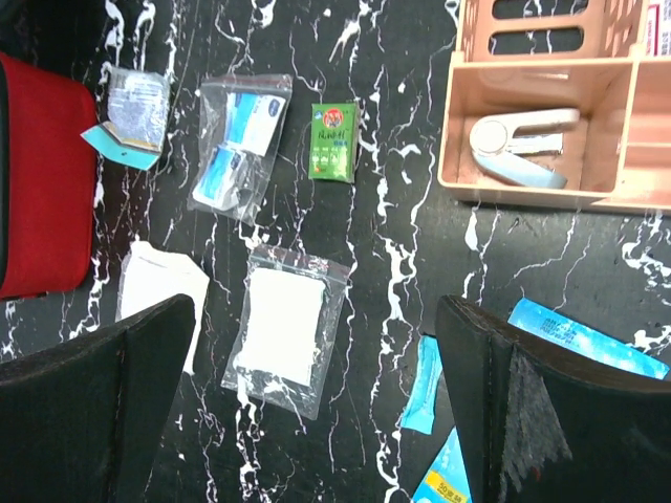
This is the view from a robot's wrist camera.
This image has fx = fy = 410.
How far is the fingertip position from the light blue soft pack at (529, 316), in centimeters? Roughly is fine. 20
